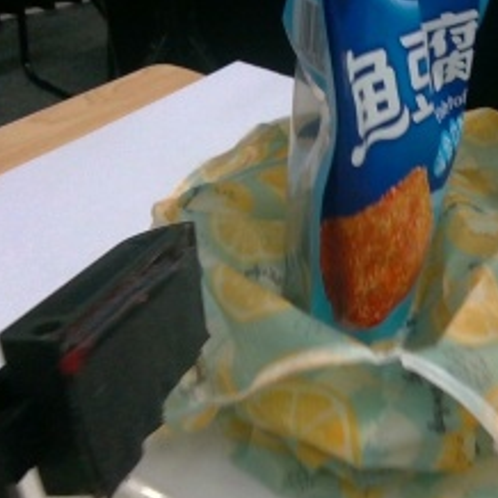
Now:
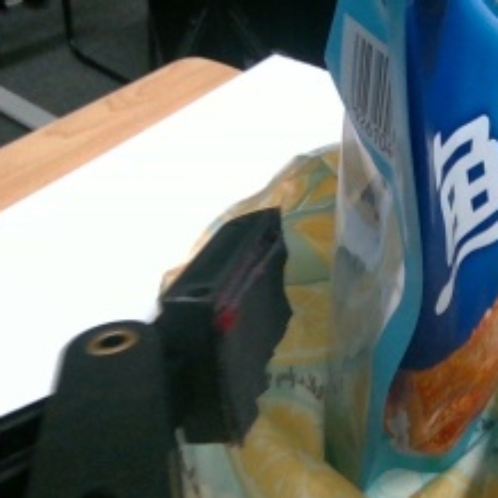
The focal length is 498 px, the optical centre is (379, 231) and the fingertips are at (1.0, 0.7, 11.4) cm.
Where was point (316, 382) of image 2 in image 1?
[275, 274]
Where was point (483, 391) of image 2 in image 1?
[399, 269]
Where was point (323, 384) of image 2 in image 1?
[281, 276]
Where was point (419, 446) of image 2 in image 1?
[352, 315]
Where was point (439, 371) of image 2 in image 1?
[359, 222]
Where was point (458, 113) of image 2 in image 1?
[363, 42]
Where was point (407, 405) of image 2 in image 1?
[338, 257]
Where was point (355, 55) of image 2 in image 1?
[301, 14]
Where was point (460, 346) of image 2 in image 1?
[373, 202]
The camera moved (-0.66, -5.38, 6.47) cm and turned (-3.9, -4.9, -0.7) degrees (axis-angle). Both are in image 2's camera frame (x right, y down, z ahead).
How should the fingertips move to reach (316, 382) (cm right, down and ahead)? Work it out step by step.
In image 1: (275, 274)
Lens distortion: small
Corrected for the turn = (275, 274) rotated by (3.9, 4.9, 0.7) degrees = (319, 239)
Parallax in y = 239 - 382 = -143 px
Pixels from centre = 239 - 231 = 8 px
Depth = (focal length * move down - pixels from centre * move ahead) / parallax = (498 * (-5.38) - 8 * 6.47) / (-143) = (-2679.24 - 51.76) / (-143) = -2731 / (-143) = 19.1 cm
Right of the camera = (x - centre x) * depth / focal length = (316 - 379) * 19.1 / 498 = -2.4 cm
Down from the camera = (y - centre y) * depth / focal length = (382 - 231) * 19.1 / 498 = 5.8 cm
From the fingertips = (right, down, depth) - fingertips = (-2.4, 5.8, 19.1) - (1.0, 0.7, 11.4) = (-3.4, 5.1, 7.7) cm
Is that point where the fingertips would close? no
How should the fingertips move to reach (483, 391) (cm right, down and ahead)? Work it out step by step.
In image 1: (399, 269)
Lens distortion: small
Corrected for the turn = (399, 269) rotated by (3.9, 4.9, 0.7) degrees = (442, 236)
Parallax in y = 236 - 391 = -155 px
Pixels from centre = 236 - 231 = 5 px
Depth = (focal length * move down - pixels from centre * move ahead) / parallax = (498 * (-5.38) - 5 * 6.47) / (-155) = (-2679.24 - 32.35) / (-155) = -2711.59 / (-155) = 17.5 cm
Right of the camera = (x - centre x) * depth / focal length = (483 - 379) * 17.5 / 498 = 3.7 cm
Down from the camera = (y - centre y) * depth / focal length = (391 - 231) * 17.5 / 498 = 5.6 cm
From the fingertips = (right, down, depth) - fingertips = (3.7, 5.6, 17.5) - (1.0, 0.7, 11.4) = (2.7, 4.9, 6.1) cm
Is that point where the fingertips would close? no
